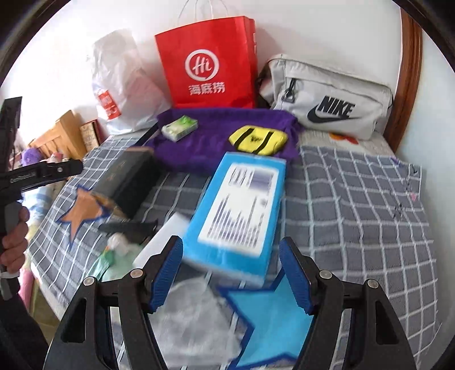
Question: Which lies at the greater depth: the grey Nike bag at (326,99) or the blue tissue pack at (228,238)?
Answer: the grey Nike bag

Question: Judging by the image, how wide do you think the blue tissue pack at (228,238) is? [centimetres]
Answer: approximately 8.9cm

